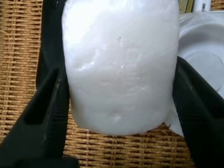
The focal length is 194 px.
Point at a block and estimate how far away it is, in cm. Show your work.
Location: (120, 64)
Edge pixels: (65, 65), (176, 62)
Apparent span = √((176 − 65)² + (65 − 62)²) = 111 px
Actual span ≈ 6.0 cm
Depth = focal length × actual span / apparent span = 194 × 6.0 / 111 = 10.5 cm
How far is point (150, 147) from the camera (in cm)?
19.0
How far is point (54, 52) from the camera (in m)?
0.176
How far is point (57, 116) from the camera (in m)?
0.087
